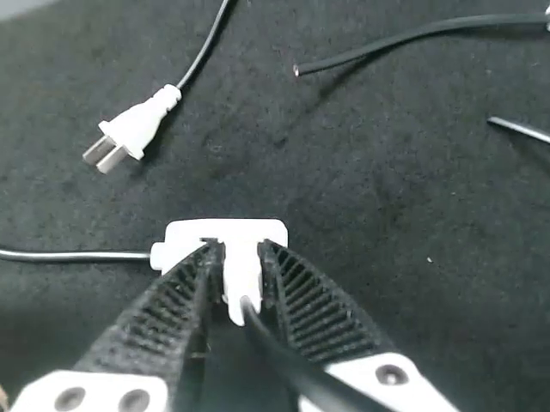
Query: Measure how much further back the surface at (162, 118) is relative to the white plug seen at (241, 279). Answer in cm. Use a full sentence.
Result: Relative to the white plug seen at (241, 279), the surface at (162, 118) is further back by 6.7 cm.
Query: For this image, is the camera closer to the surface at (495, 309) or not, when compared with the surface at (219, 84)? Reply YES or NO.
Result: YES
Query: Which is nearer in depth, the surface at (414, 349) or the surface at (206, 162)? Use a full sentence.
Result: Of the surface at (414, 349) and the surface at (206, 162), the one in front from the camera's view is the surface at (414, 349).
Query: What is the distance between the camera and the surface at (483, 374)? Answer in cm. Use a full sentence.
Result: The camera sees the surface at (483, 374) at a depth of 14.9 cm.
